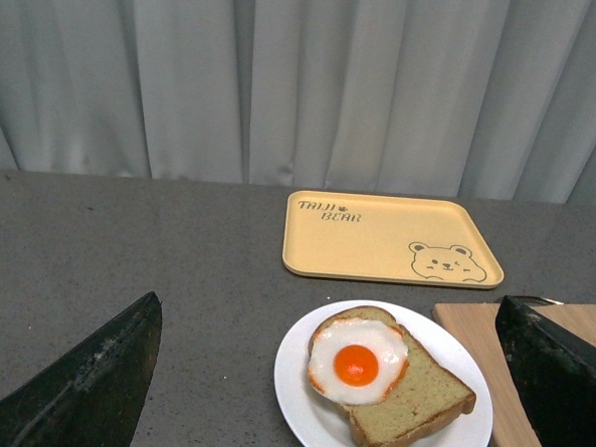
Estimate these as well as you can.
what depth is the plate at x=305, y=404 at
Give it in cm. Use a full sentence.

Seen from the camera, the plate at x=305, y=404 lies at a depth of 35.5 centimeters.

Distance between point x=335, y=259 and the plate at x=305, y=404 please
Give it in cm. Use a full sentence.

The vector from point x=335, y=259 to the plate at x=305, y=404 has a length of 25.1 centimeters.

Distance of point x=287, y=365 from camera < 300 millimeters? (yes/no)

no

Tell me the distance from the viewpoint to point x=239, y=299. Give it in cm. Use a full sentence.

Along the camera's viewing axis, point x=239, y=299 is 49.4 centimeters out.

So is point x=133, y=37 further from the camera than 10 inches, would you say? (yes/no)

yes

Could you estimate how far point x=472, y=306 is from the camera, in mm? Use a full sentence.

From where the picture was taken, point x=472, y=306 is about 496 millimeters away.

